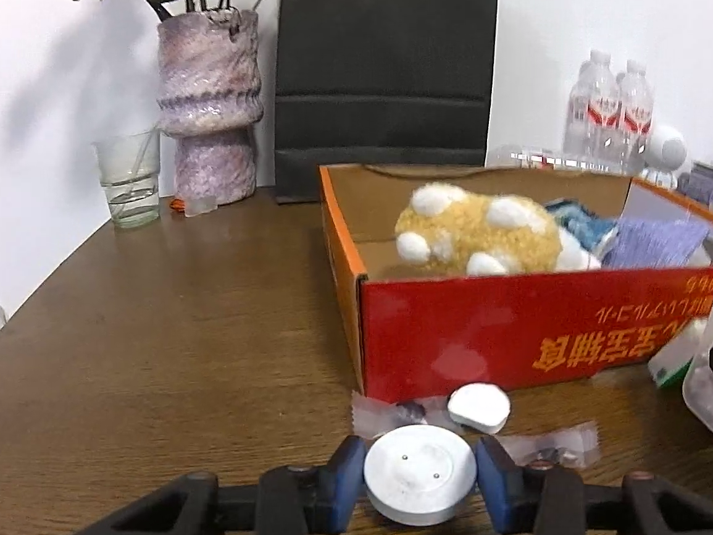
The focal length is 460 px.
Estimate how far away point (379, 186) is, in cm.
39.1
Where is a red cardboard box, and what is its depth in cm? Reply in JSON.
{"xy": [548, 328], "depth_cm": 22.3}
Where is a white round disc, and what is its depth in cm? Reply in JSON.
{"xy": [420, 481], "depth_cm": 13.7}
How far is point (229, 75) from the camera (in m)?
0.433
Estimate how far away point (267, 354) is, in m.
0.262
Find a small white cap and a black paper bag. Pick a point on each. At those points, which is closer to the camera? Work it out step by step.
Small white cap: pixel (478, 406), depth: about 21.5 cm
Black paper bag: pixel (386, 68), depth: about 47.2 cm
Depths: 21.5 < 47.2
Closer: small white cap
